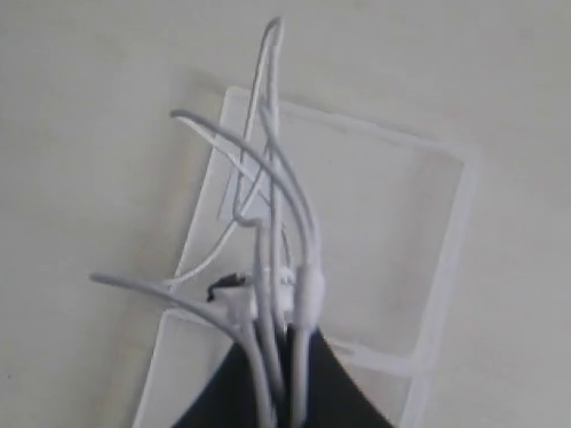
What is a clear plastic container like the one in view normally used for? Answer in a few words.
Storing small items
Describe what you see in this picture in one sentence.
Several thin, curved white strands reach up from the bottom of the view over a clear, shallow plastic container on a plain pale surface.
i need the depth for the point at (394, 184)
[millimetres]
252 mm.
The point at (326, 223) from the case at (450, 252), distance (millimetres)?
56 mm.
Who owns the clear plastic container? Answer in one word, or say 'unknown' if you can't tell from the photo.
Unknown
